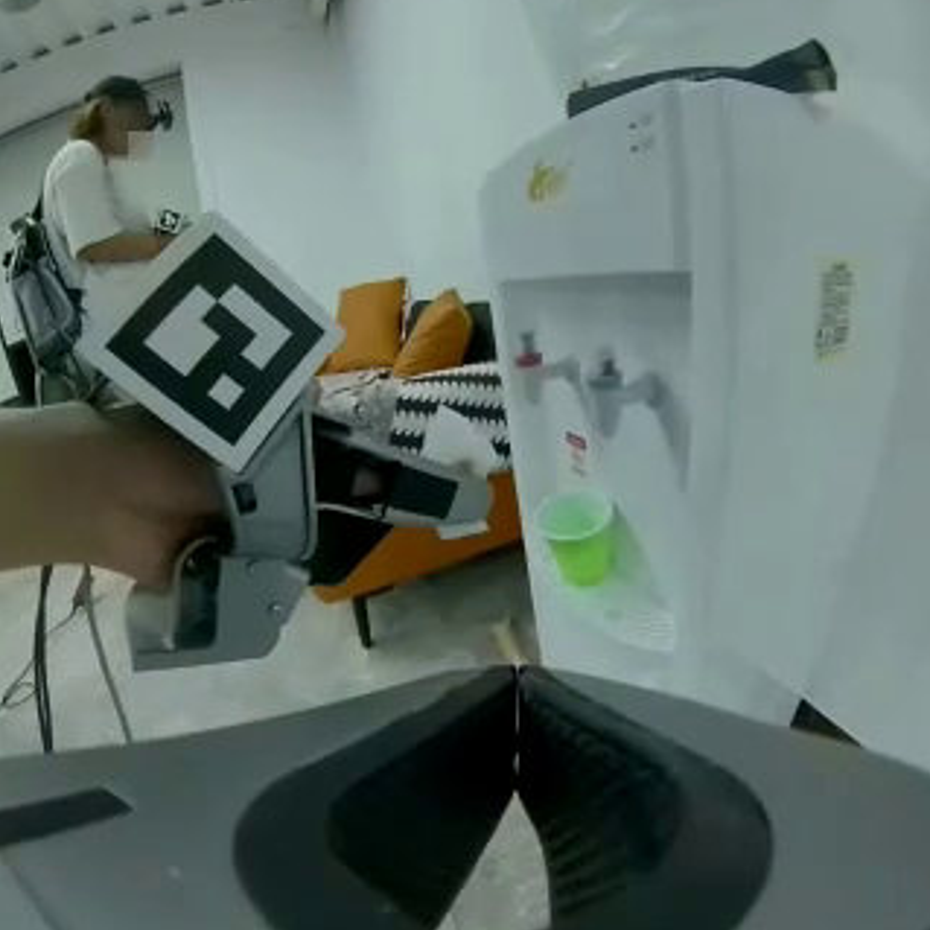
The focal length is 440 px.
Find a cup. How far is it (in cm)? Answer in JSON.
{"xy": [581, 543], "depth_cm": 37.7}
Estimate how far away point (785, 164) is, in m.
0.19
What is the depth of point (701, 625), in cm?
30.4
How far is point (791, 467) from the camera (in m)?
0.28
